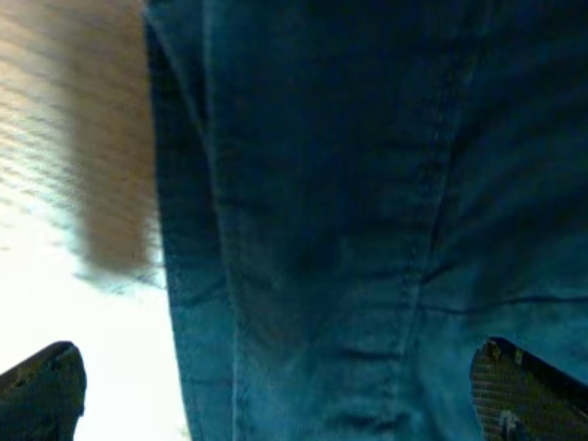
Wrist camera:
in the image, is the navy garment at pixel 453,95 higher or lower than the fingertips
Higher.
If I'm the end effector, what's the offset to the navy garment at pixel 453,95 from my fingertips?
41 mm to the right, 43 mm up, 41 mm forward.
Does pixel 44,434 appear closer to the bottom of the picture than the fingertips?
Yes.
